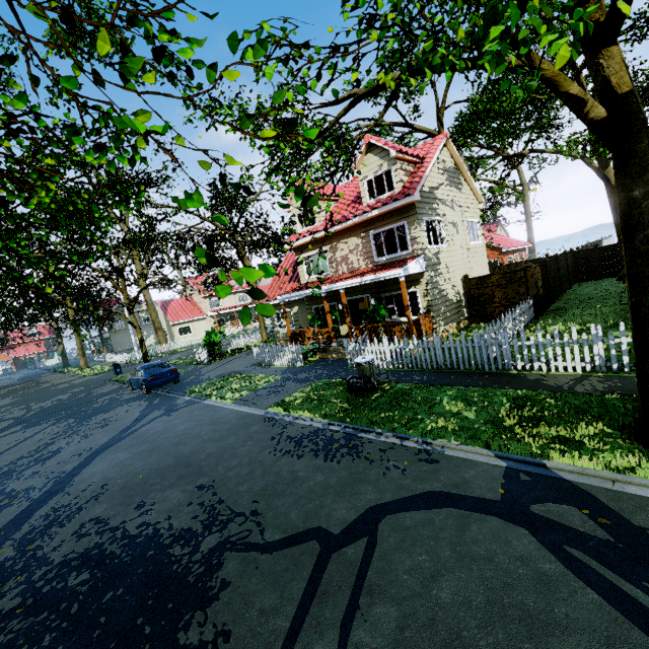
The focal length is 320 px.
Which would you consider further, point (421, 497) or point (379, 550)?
point (421, 497)

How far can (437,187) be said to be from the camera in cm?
1542

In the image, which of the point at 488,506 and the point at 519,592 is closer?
the point at 519,592

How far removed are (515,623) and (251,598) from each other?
2.82 meters

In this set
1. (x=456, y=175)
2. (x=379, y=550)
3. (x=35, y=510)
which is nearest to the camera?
(x=379, y=550)

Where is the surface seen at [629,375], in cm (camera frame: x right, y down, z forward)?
(696, 117, 741)

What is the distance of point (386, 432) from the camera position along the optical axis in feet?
23.9

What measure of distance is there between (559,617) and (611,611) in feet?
1.51

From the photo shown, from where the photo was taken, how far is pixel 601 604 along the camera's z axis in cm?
305

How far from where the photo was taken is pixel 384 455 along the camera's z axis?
6.42m

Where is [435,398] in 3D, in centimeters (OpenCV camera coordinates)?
(290, 192, 846)

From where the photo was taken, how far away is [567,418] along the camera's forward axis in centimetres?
616

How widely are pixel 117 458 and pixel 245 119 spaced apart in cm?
1008

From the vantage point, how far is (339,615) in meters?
3.46

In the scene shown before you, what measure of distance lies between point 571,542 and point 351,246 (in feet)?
47.1

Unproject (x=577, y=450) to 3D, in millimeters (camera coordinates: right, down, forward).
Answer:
(4154, 2073, 5328)

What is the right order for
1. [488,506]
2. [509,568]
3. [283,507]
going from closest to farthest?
[509,568]
[488,506]
[283,507]

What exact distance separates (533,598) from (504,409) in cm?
440

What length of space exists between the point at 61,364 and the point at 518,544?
253 ft

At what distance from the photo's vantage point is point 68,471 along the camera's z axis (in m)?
8.97

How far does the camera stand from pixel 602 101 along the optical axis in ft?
16.5

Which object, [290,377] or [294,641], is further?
[290,377]

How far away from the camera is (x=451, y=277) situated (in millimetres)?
15836
